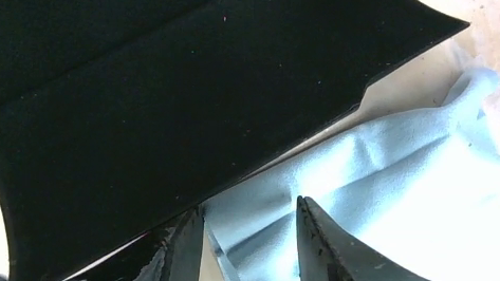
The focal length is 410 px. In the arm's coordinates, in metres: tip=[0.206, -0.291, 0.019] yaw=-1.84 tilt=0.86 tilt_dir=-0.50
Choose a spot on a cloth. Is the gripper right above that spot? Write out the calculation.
Cloth: pixel (405, 180)
Where the gripper would land: (246, 205)
Offset right in the image ≈ 0.058 m
Offset up in the image ≈ 0.009 m
Image right, in the arm's axes = (cos(yaw), sin(yaw)) = (cos(-1.84), sin(-1.84)) = (-0.266, -0.964)
Image up, in the arm's axes = (-sin(yaw), cos(yaw)) = (0.964, -0.266)
Move = offset right · image right + offset up · image up = 0.058 · (-0.266, -0.964) + 0.009 · (0.964, -0.266) = (-0.007, -0.058) m
New position = tip + move = (0.206, -0.291) + (-0.007, -0.058) = (0.199, -0.349) m
Length of the move = √((-0.007)² + (-0.058)²) = 0.058 m
Lined up (within 0.02 m)? 0.058 ≥ 0.02, so no
